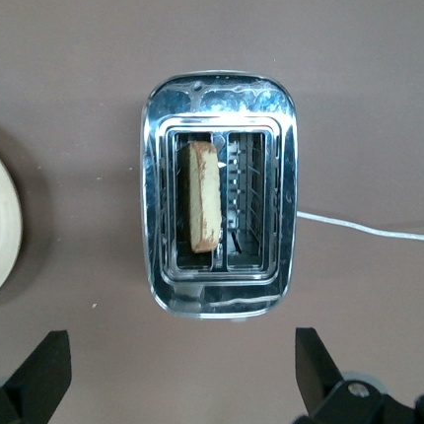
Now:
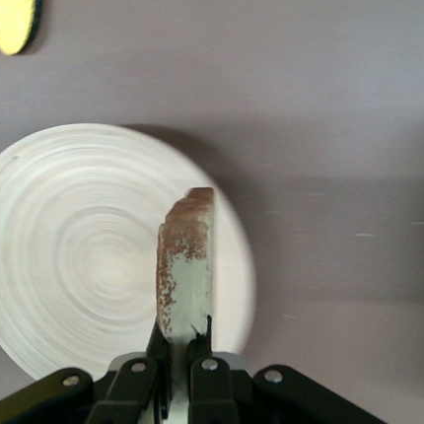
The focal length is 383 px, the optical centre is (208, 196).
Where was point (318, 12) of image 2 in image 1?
[54, 39]
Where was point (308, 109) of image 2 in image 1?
[54, 99]
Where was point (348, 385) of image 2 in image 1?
[102, 284]
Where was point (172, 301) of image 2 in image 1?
moved
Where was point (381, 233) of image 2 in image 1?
[107, 177]
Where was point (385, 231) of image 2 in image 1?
[110, 176]
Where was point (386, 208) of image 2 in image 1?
[108, 161]
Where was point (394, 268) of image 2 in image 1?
[119, 200]
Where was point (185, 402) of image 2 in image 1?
moved
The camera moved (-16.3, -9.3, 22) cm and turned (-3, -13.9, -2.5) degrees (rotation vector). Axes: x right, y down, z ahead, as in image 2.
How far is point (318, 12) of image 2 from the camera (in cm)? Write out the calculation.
Same point in image 1: (54, 39)
Lens distortion: small
With the camera's turn undone = (54, 39) rotated by (3, 13.9, 2.5) degrees = (159, 21)
Parallax in x = 159 - 318 = -159 px
Pixels from centre = 159 - 208 = -49 px
Depth = (focal length * move right - pixels from centre * move ahead) / parallax = (383 * (-16.3) - (-49) * 22) / (-159) = (-6242.9 - (-1078)) / (-159) = -5164.9 / (-159) = 32.5 cm
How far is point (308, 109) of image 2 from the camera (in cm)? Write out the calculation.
Same point in image 1: (54, 99)
Lens distortion: small
With the camera's turn undone = (54, 99) rotated by (3, 13.9, 2.5) degrees = (157, 80)
Parallax in x = 157 - 308 = -151 px
Pixels from centre = 157 - 208 = -51 px
Depth = (focal length * move right - pixels from centre * move ahead) / parallax = (383 * (-16.3) - (-51) * 22) / (-151) = (-6242.9 - (-1122)) / (-151) = -5120.9 / (-151) = 33.9 cm
